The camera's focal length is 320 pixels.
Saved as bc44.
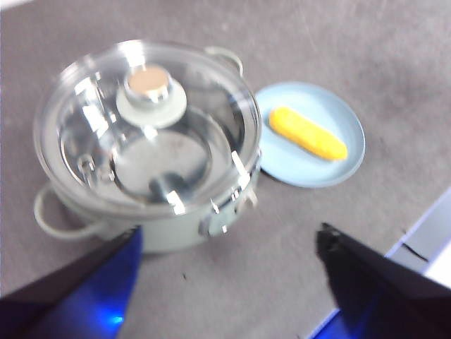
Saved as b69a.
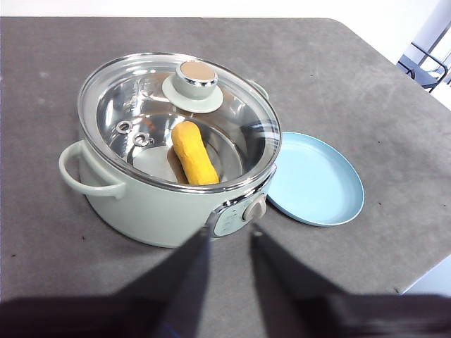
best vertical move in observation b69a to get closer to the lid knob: up
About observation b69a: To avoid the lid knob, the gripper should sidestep right.
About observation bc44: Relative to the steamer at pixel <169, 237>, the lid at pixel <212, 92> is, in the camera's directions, 4.1 cm to the right, 17.4 cm up and 7.6 cm forward.
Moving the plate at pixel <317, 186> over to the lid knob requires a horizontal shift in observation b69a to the left.
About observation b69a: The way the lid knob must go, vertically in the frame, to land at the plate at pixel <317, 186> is down.
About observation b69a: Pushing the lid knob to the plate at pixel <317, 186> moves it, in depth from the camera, farther
